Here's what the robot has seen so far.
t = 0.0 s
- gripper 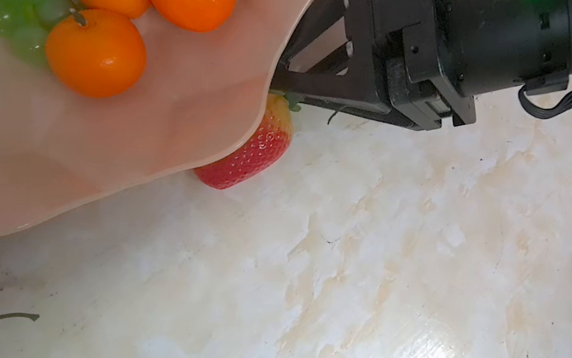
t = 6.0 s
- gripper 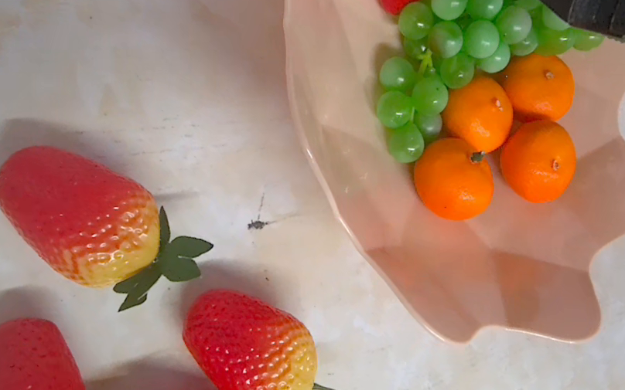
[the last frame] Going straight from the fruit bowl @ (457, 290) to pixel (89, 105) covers 18.1 cm.
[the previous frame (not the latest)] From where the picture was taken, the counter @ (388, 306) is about 24.4 cm away.
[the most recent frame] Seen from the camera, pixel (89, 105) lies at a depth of 21.4 cm.
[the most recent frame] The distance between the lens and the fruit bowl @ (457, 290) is 24.6 cm.
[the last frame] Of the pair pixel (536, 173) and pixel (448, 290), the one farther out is pixel (536, 173).
